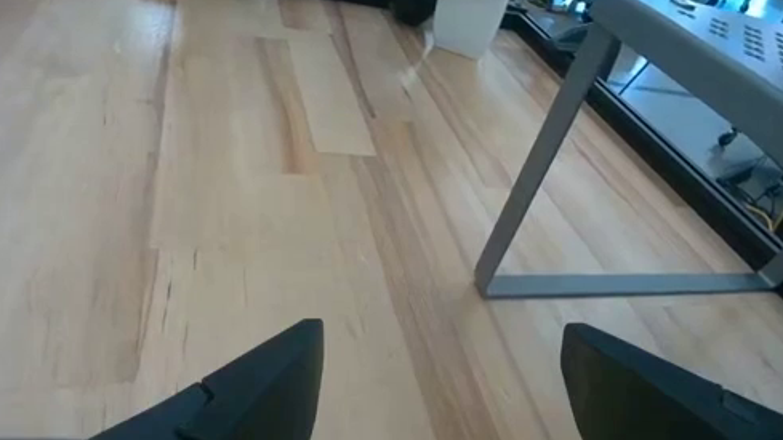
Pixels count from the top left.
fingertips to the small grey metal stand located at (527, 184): 13.8 cm
